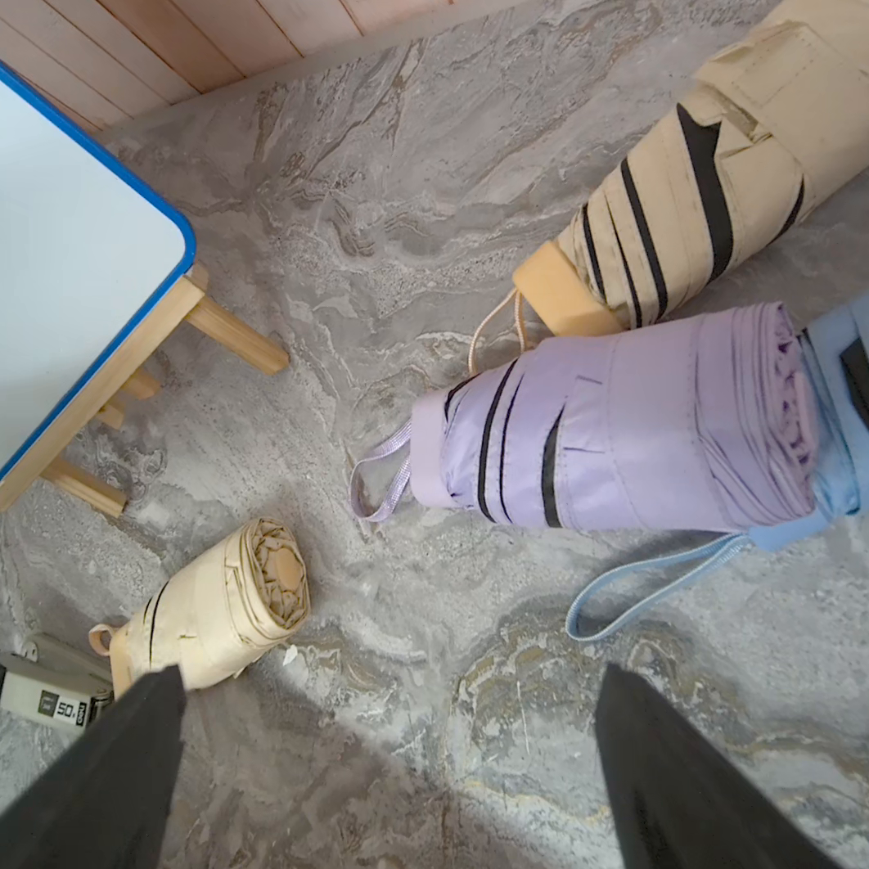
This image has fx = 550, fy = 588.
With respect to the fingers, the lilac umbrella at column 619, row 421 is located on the right.
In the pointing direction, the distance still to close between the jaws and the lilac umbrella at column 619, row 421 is 9.6 centimetres.
